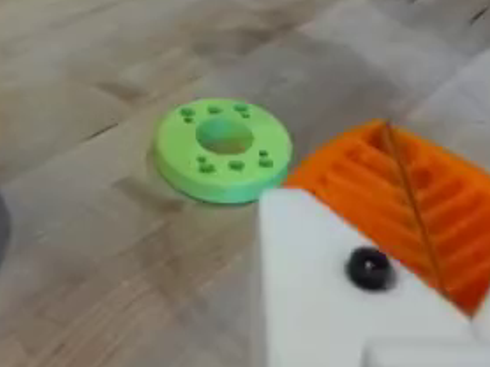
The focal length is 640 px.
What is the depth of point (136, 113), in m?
0.458
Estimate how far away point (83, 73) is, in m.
0.492
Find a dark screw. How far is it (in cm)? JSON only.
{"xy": [369, 270], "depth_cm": 10.8}
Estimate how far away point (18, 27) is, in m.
0.537
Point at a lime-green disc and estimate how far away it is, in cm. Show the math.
Position in the image: (224, 147)
Opposite edges: (154, 151), (291, 151)
Size in pixels = 291 - 154 = 137 px
Physical size ≈ 8.8 cm
Depth = focal length * physical size / size in pixels = 640 * 8.8 / 137 = 41.1 cm
